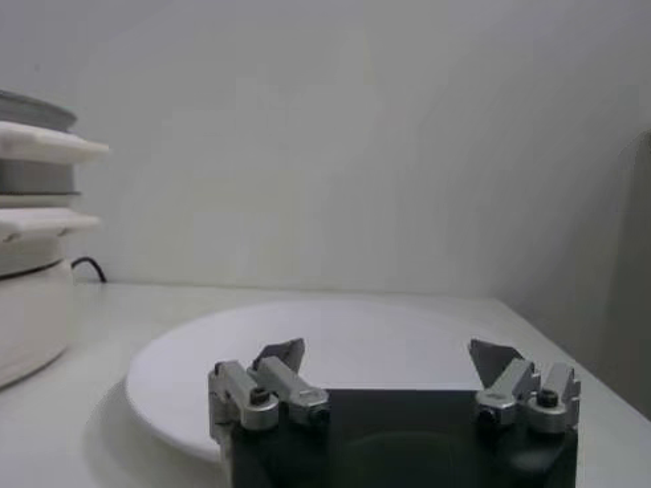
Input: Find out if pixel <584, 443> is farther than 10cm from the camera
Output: Yes
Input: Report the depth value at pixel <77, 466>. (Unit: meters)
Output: 0.26m
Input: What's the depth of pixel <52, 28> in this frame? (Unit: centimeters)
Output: 68cm
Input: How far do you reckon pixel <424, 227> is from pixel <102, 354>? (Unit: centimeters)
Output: 47cm
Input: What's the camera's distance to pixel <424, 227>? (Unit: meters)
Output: 0.68m
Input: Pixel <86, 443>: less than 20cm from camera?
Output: No
